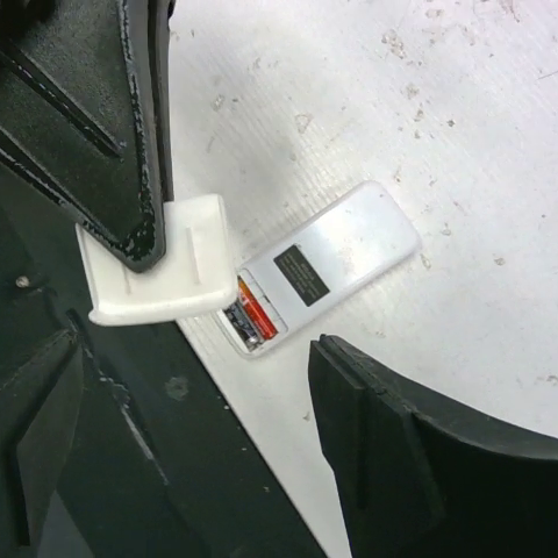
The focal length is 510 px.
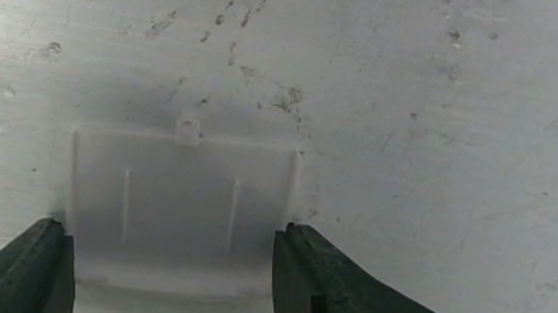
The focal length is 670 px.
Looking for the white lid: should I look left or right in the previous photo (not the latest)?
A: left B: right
A: left
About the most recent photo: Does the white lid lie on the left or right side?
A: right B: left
B: left
